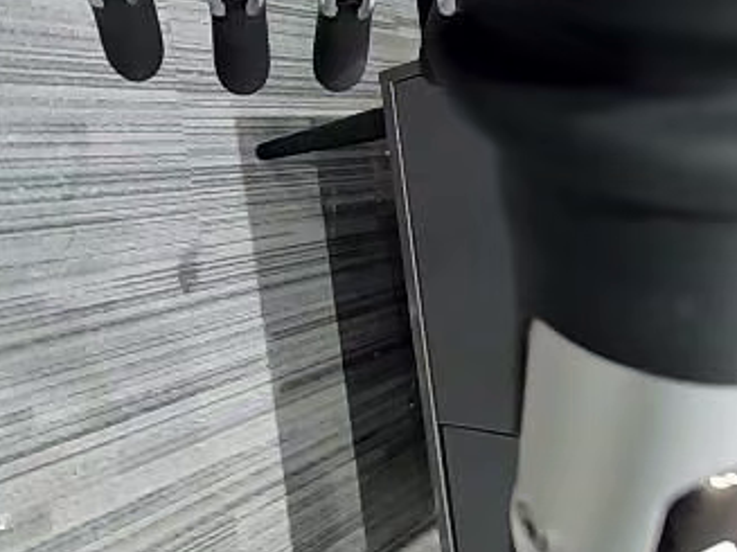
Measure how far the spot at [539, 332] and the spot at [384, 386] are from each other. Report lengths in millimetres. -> 1004 mm.
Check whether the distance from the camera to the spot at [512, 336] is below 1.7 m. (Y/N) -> Y.
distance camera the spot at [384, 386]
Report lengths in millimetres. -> 1067 mm.
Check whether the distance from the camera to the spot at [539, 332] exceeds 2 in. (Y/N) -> Y.
